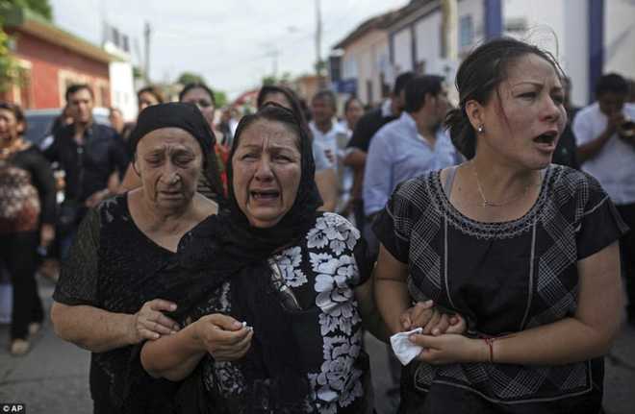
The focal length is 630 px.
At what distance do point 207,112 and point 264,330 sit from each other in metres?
2.94

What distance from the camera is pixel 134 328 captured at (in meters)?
2.22

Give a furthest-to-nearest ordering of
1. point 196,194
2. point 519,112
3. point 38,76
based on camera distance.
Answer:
point 38,76
point 196,194
point 519,112

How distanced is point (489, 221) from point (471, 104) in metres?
0.39

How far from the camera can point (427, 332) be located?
1956 millimetres

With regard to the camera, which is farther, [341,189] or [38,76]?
[38,76]

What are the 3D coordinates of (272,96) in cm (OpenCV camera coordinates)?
(-29, -73, 415)

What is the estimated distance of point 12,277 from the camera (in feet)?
17.6

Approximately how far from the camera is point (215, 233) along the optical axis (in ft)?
7.13

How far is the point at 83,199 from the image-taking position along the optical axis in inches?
230

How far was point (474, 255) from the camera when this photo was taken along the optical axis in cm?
193

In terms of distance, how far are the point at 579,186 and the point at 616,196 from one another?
13.0ft

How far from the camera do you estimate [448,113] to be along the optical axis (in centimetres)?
234

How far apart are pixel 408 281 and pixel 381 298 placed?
0.11 metres

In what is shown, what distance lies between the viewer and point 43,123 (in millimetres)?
9289

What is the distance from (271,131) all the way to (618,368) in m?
3.76

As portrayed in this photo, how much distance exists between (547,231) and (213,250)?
1.07m

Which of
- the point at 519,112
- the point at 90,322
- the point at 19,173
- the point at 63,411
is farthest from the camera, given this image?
the point at 19,173

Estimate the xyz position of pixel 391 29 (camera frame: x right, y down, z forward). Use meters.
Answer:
(3.28, -7.94, 28.25)

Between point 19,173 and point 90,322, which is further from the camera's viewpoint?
point 19,173

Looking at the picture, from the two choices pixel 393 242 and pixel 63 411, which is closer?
pixel 393 242

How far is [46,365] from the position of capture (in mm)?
5113

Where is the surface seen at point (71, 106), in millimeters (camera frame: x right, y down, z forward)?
(-2274, -934, 5855)
